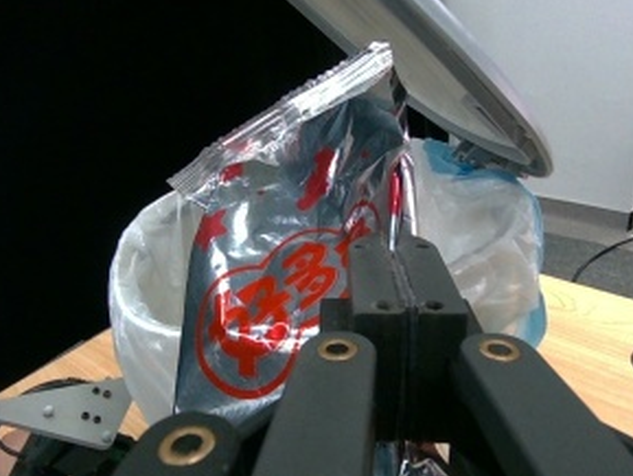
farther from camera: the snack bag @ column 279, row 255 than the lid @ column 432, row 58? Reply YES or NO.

NO

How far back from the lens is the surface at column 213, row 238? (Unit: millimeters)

129 millimeters

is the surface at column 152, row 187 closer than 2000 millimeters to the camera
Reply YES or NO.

YES

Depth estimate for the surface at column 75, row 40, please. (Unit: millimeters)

1062 millimeters

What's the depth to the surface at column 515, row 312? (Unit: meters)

0.204 meters

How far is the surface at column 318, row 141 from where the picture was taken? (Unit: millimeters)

137 millimeters

